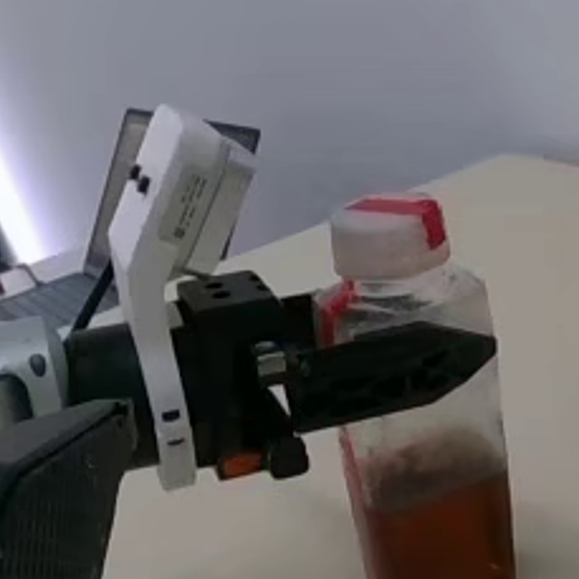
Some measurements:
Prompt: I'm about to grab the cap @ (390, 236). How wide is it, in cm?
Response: 4.0

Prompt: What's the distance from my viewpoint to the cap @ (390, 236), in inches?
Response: 13.2

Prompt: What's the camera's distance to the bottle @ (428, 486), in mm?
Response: 361

